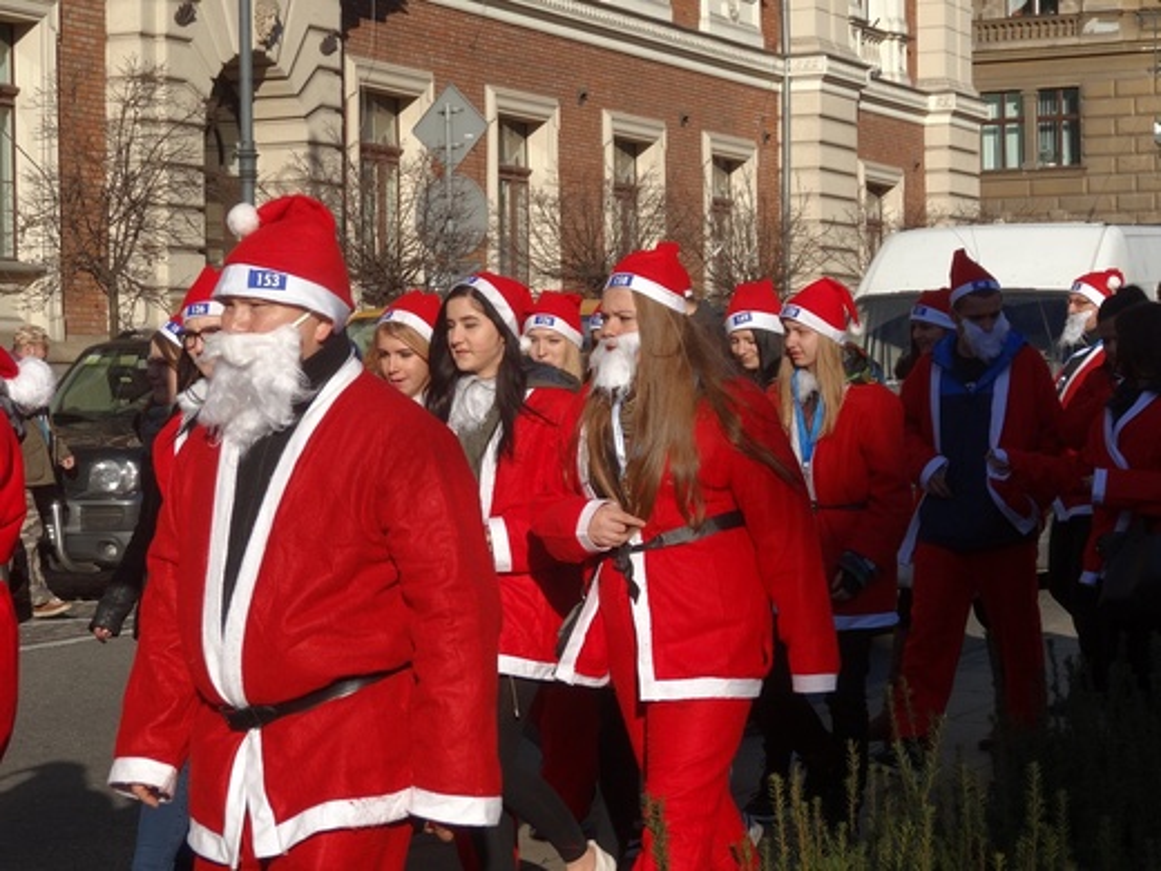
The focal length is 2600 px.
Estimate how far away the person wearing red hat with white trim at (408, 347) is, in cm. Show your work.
Edges: (431, 291), (413, 400)
Real size ≈ 34.6 cm
Apparent size = √((431 - 413)² + (400 - 291)²) = 110 px
Distance from the camera = focal length · real size / apparent size = 2600 · 34.6 / 110 = 817.8 cm
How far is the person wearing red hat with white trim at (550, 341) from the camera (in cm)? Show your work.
Edges: (577, 294), (577, 381)
Real size ≈ 28.8 cm
Apparent size = 381 - 294 = 87 px
Distance from the camera = focal length · real size / apparent size = 2600 · 28.8 / 87 = 860.7 cm
